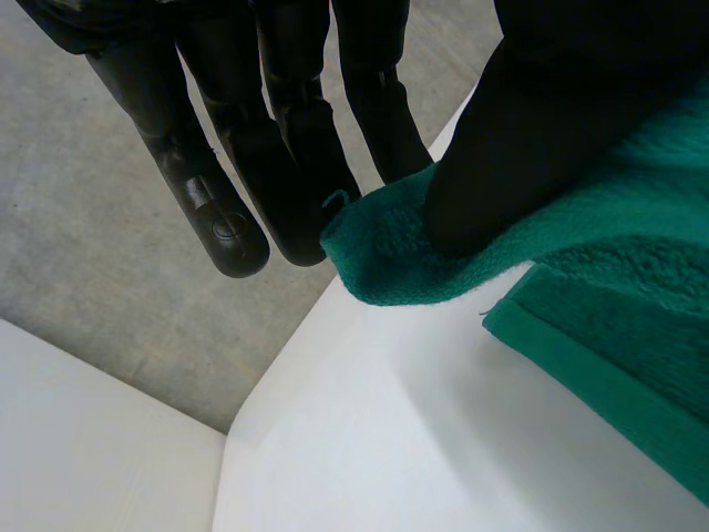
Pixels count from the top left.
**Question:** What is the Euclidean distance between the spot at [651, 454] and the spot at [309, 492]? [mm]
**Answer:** 217 millimetres

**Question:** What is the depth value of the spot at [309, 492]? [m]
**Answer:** 0.284 metres

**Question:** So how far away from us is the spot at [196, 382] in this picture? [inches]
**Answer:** 22.1 inches

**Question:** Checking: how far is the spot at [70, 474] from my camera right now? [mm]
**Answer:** 380 millimetres

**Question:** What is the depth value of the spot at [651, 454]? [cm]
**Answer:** 12.6 centimetres

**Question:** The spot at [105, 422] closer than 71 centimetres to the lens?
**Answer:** Yes

